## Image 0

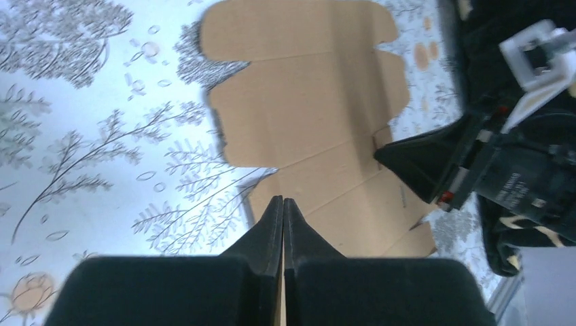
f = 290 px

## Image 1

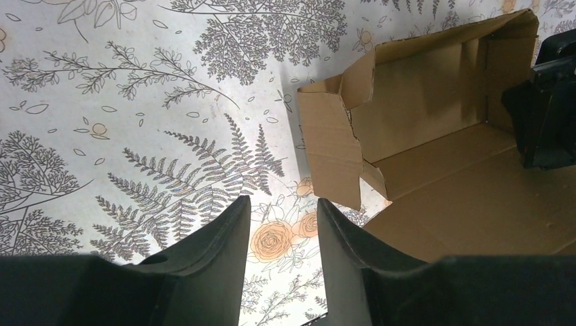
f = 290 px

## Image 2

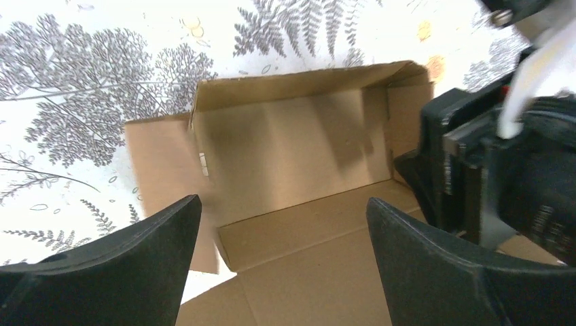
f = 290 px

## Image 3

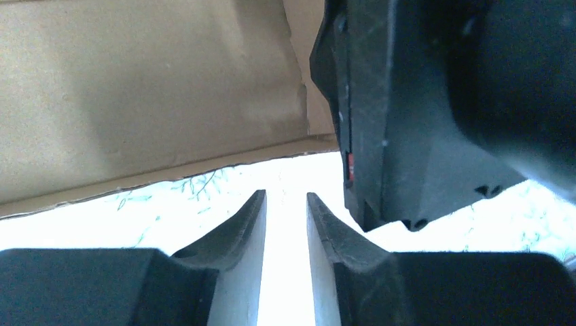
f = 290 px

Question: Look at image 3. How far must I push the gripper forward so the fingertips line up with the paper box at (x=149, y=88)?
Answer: 48 mm

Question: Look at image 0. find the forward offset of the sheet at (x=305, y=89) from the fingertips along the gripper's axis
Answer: 146 mm

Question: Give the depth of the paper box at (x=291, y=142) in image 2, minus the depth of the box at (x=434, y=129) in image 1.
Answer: -61 mm

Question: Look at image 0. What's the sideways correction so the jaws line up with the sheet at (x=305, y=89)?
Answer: right 16 mm

